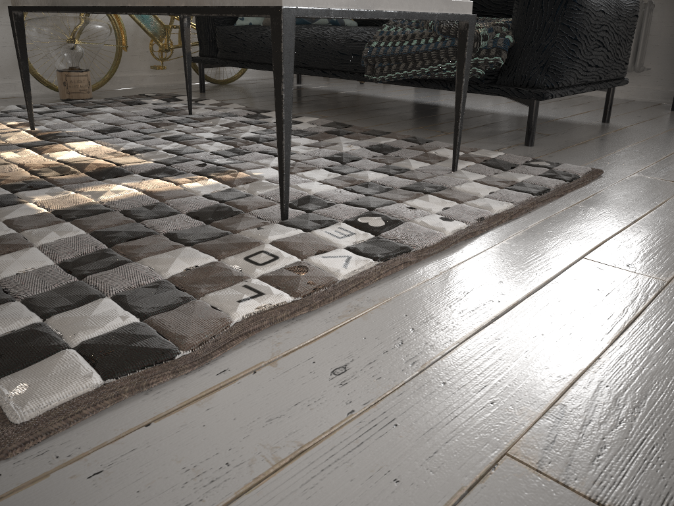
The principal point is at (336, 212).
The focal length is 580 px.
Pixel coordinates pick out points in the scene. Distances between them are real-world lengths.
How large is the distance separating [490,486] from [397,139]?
5.66 feet

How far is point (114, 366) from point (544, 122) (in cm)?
248

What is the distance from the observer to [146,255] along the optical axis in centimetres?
107

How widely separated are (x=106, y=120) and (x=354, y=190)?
1.42 meters

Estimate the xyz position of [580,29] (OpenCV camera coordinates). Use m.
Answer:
(0.88, -0.66, 2.11)

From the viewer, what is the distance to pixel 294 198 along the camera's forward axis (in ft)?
4.76

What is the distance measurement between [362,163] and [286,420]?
4.11 feet

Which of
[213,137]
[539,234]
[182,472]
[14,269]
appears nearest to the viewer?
[182,472]

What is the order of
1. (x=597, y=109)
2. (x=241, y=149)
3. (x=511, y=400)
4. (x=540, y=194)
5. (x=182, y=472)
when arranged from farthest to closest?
(x=597, y=109) > (x=241, y=149) > (x=540, y=194) > (x=511, y=400) > (x=182, y=472)

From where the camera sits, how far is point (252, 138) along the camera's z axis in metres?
2.15

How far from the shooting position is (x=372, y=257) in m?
1.09

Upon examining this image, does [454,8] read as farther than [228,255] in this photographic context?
Yes

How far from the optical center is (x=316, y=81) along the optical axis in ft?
14.4

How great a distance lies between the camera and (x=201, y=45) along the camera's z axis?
350 centimetres

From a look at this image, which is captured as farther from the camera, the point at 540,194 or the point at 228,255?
the point at 540,194

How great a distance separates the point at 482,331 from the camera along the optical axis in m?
0.88

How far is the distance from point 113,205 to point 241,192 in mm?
311

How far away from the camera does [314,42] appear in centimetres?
283

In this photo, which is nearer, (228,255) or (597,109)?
(228,255)

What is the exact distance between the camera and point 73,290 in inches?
36.6

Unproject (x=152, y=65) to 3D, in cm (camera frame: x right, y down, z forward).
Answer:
(-123, -98, 387)

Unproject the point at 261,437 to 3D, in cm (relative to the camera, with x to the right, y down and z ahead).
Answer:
(-8, 25, 65)

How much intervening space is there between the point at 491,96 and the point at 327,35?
1372 mm
